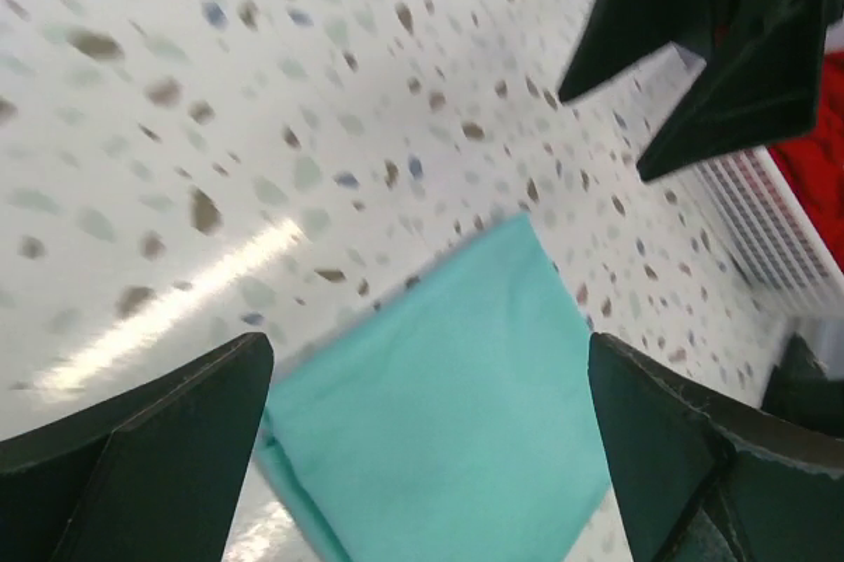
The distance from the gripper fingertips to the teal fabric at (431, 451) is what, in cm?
21
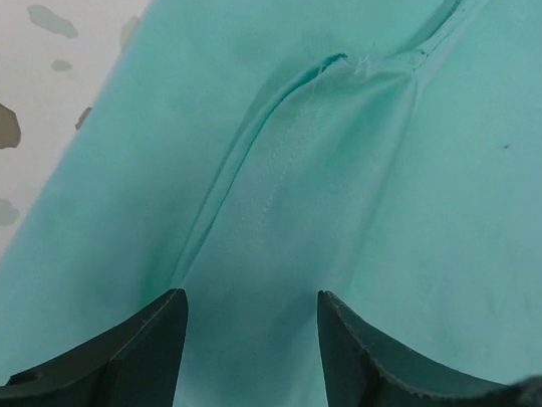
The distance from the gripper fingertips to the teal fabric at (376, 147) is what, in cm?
8
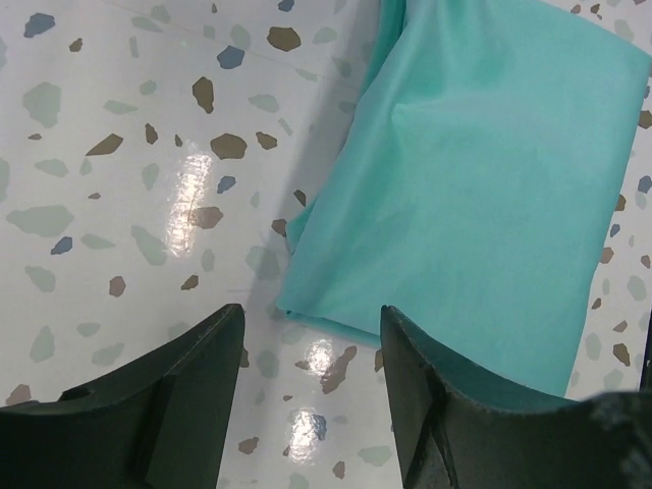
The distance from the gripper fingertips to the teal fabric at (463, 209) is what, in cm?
11
